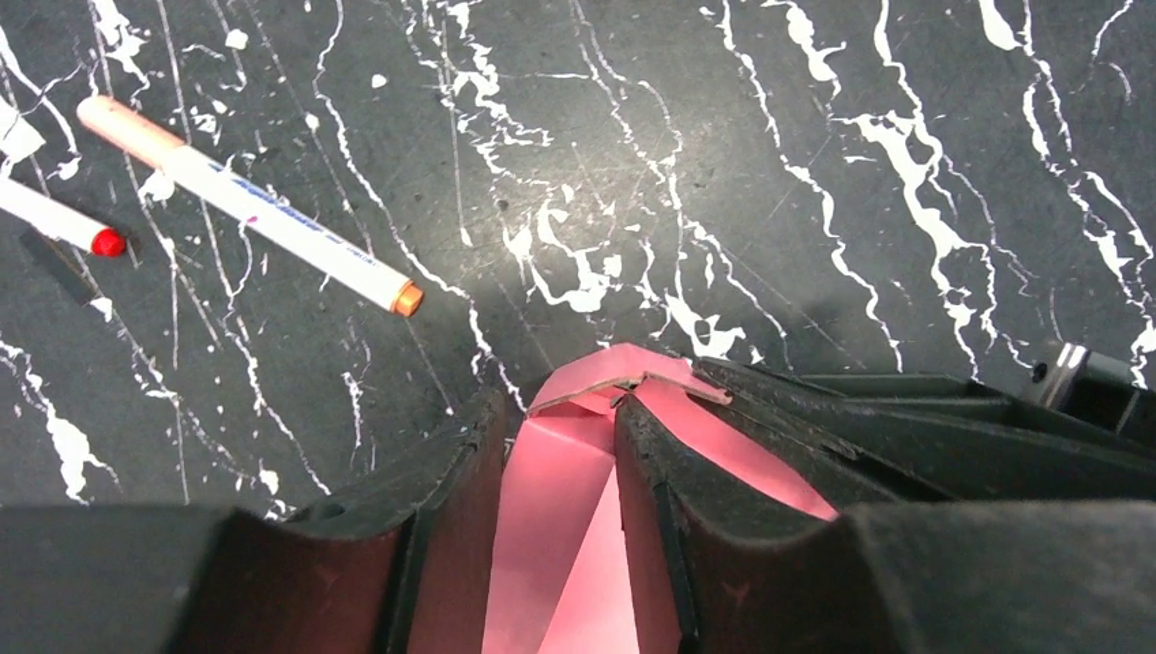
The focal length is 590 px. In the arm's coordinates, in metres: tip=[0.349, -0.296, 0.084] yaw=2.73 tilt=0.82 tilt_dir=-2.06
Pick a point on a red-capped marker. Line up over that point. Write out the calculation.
Red-capped marker: pixel (57, 221)
Going straight down, the gripper lands at: (544, 371)
Error right in the picture ~ -0.161 m
Error up in the picture ~ 0.051 m
Picture right, in the arm's axes = (cos(yaw), sin(yaw)) = (cos(2.73), sin(2.73)) = (-0.916, 0.400)
Picture up, in the arm's axes = (-sin(yaw), cos(yaw)) = (-0.400, -0.916)
Move = error right * picture right + error up * picture up = -0.161 * (-0.916, 0.400) + 0.051 * (-0.400, -0.916) = (0.127, -0.111) m
New position = tip + move = (0.349, -0.296) + (0.127, -0.111) = (0.476, -0.407) m
Length of the move = sqrt(0.127**2 + (-0.111)**2) = 0.169 m
Lined up before the move (within 0.02 m)? 0.169 >= 0.02, so no
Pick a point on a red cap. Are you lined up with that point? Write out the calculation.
Red cap: pixel (109, 241)
Going straight down, the gripper lands at: (544, 371)
Error right in the picture ~ -0.145 m
Error up in the picture ~ 0.045 m
Picture right, in the arm's axes = (cos(yaw), sin(yaw)) = (cos(2.73), sin(2.73)) = (-0.916, 0.400)
Picture up, in the arm's axes = (-sin(yaw), cos(yaw)) = (-0.400, -0.916)
Move = error right * picture right + error up * picture up = -0.145 * (-0.916, 0.400) + 0.045 * (-0.400, -0.916) = (0.115, -0.099) m
New position = tip + move = (0.349, -0.296) + (0.115, -0.099) = (0.464, -0.395) m
Length of the move = sqrt(0.115**2 + (-0.099)**2) = 0.152 m
Lined up (within 0.02 m)? 0.152 >= 0.02, so no
